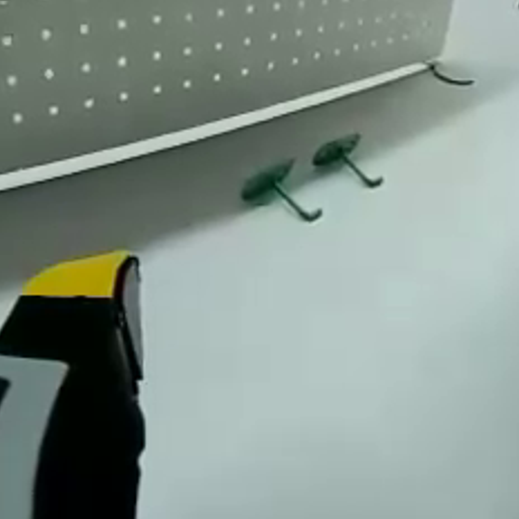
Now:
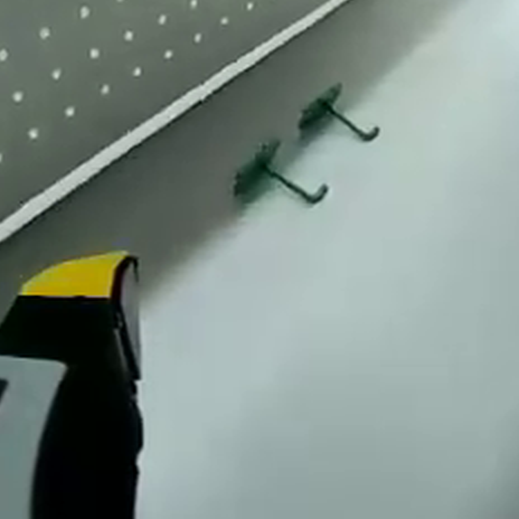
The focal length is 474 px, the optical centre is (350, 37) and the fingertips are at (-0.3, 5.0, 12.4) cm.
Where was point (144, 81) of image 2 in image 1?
[161, 100]
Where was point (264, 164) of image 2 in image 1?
[273, 181]
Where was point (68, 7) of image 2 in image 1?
[109, 16]
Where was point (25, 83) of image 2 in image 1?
[57, 66]
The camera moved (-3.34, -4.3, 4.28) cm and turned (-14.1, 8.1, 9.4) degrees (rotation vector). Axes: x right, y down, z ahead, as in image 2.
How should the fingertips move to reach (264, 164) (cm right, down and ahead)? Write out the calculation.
Same point in image 1: (273, 181)
Lens distortion: small
Without the rotation = (273, 181) rotated by (14.1, -8.1, -9.4) degrees = (222, 79)
Disparity in y = 79 − 164 = -85 px
Pixels from centre = 79 − 37 = 42 px
Depth = (focal length × move down − pixels from centre × move ahead) ÷ disparity = (474 × (-4.3) − 42 × 4.28) ÷ (-85) = (-2038.2 − 179.76) ÷ (-85) = -2217.96 ÷ (-85) = 26.1 cm
Right of the camera ≈ -5.0 cm
Down from the camera ≈ 7.3 cm
Offset = (right, down, depth) − fingertips = (-5.0, 7.3, 26.1) − (-0.3, 5.0, 12.4) = (-4.7, 2.3, 13.7) cm
Between the fingers? no
